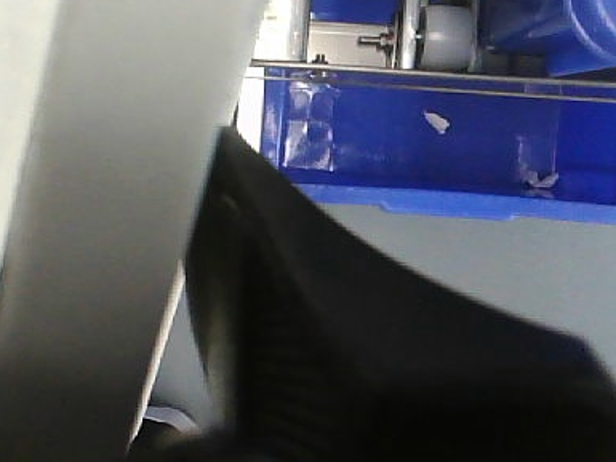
Out of point column 234, row 181 and point column 220, row 450, the one further from the camera is point column 234, row 181.
The vector from point column 74, row 103 to point column 234, row 181 has a length of 2.6 cm.
The scene depth at point column 426, row 410 is 5.9 cm.
The camera is separated from point column 440, row 435 by 6.0 cm.
Between point column 597, row 310 and point column 74, row 103, the more distant from the lens is point column 597, row 310.
The scene depth at point column 180, row 272 is 10.0 cm.
